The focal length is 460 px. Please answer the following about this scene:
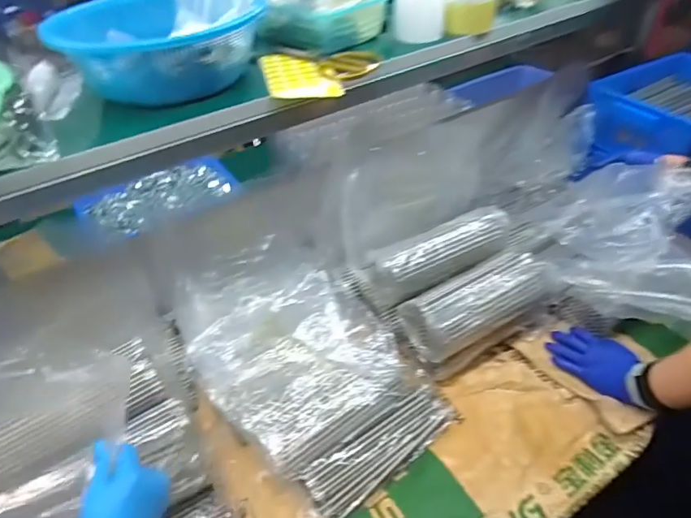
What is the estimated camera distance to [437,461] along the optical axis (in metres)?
0.673

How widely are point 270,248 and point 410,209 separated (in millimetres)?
268

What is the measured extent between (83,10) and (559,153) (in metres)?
0.867

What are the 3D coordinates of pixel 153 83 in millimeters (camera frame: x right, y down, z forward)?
(-234, -214, 557)

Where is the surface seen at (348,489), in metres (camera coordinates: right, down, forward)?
(0.004, 0.320, 0.641)

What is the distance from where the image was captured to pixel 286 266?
33.46 inches

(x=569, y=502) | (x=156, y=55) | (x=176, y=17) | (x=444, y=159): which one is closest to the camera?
(x=156, y=55)

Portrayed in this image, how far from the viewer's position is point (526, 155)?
96.6 centimetres

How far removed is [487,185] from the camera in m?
0.970

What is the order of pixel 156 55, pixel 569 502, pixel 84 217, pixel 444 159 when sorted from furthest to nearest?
pixel 84 217 → pixel 444 159 → pixel 569 502 → pixel 156 55

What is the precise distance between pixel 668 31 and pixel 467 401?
3.768 ft

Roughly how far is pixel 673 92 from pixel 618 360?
2.908ft

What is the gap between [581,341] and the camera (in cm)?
79.3

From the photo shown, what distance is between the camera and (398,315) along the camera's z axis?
79.4cm

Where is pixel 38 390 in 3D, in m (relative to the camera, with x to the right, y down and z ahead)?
(-0.362, 0.156, 0.535)

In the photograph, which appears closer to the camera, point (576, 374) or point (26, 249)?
point (576, 374)

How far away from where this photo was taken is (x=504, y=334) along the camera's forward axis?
80.8 cm

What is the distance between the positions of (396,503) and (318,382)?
0.195 m

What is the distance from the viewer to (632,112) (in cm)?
103.1

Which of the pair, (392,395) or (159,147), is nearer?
(159,147)

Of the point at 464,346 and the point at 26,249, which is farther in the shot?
the point at 26,249

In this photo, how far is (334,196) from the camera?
78.8cm

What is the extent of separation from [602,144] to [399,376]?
0.812 meters
